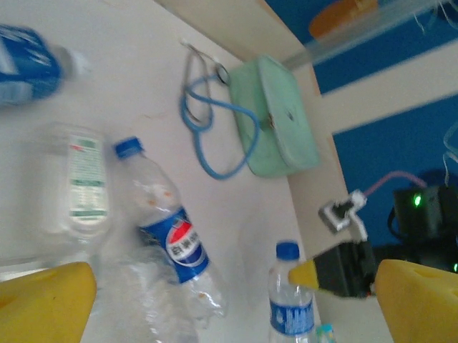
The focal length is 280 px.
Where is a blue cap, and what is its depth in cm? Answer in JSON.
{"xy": [287, 248], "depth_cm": 36.9}
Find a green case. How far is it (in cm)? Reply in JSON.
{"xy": [262, 87], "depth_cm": 56.1}
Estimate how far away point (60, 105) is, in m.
0.298
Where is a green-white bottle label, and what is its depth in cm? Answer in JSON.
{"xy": [88, 178], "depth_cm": 24.0}
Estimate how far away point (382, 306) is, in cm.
9.1
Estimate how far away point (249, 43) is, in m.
0.710
